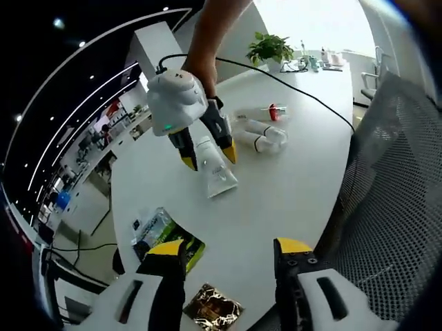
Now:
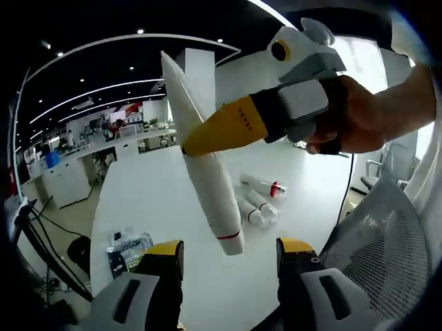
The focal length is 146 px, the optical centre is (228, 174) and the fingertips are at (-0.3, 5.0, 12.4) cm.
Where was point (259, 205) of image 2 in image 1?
[262, 131]
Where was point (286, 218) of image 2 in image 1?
[295, 137]
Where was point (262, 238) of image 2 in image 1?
[276, 164]
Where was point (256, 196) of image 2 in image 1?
[257, 124]
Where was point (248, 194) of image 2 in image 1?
[247, 125]
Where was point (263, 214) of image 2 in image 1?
[269, 138]
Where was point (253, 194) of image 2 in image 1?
[252, 123]
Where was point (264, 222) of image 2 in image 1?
[273, 147]
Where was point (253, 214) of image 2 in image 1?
[259, 141]
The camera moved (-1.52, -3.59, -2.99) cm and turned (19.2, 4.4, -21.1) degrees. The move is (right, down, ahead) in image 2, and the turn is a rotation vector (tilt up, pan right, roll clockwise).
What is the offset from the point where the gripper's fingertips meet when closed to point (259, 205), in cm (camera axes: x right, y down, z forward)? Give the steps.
Same point in image 1: (262, 131)
Lens distortion: too large to triangulate
Depth ≈ 33.5 cm
Right of the camera ≈ 7.4 cm
Down from the camera ≈ 7.5 cm
Offset = (right, down, depth) - fingertips = (7.4, 7.5, 33.5) - (-0.3, 5.0, 12.4) = (7.7, 2.5, 21.1) cm
Between the fingers? no
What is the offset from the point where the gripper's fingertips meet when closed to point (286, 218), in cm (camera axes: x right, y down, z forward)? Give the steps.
Same point in image 1: (295, 137)
Lens distortion: small
Corrected for the turn = (295, 137) rotated by (-19.2, -4.4, 21.1) degrees = (282, 210)
Disparity in y = 210 - 218 = -8 px, too small to triangulate
Depth ≈ 32.1 cm
Right of the camera ≈ 14.0 cm
Down from the camera ≈ 10.6 cm
Offset = (right, down, depth) - fingertips = (14.0, 10.6, 32.1) - (-0.3, 5.0, 12.4) = (14.3, 5.6, 19.7) cm
Between the fingers? no
